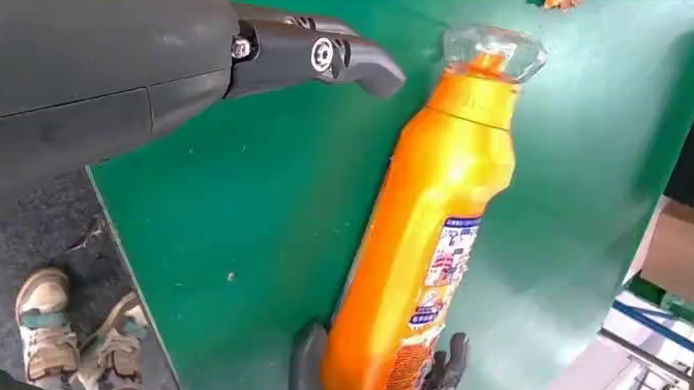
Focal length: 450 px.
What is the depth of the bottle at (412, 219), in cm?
29.9
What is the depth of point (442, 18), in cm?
28.5
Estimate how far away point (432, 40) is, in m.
0.29
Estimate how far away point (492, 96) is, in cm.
26.8
